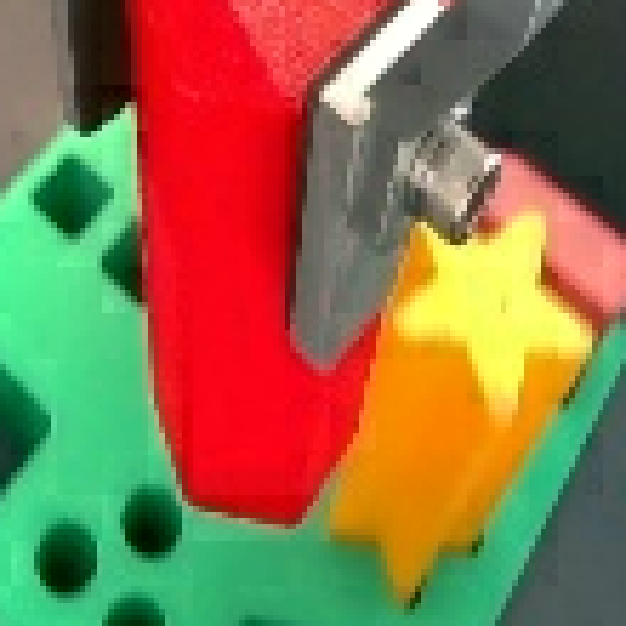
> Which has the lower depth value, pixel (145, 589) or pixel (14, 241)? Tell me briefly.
Pixel (145, 589), it seems.
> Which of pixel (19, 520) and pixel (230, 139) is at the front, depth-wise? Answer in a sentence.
Pixel (230, 139) is closest.
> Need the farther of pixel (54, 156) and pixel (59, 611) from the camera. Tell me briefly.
pixel (54, 156)
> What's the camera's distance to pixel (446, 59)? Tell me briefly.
About 11.4 cm from the camera.
